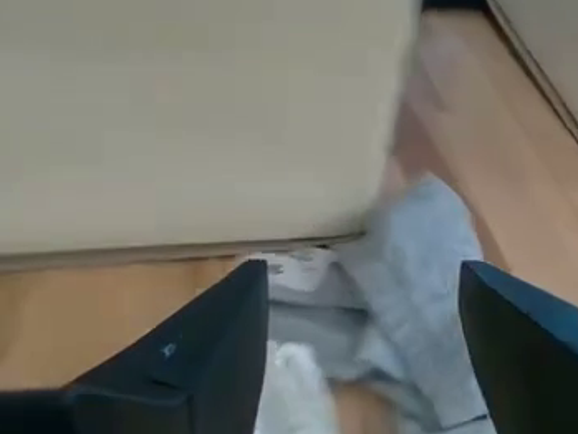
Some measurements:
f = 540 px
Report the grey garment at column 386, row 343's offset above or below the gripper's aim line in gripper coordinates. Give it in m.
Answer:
down: 0.106 metres
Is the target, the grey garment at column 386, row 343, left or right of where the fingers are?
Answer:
right
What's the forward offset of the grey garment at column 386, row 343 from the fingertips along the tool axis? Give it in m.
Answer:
0.124 metres
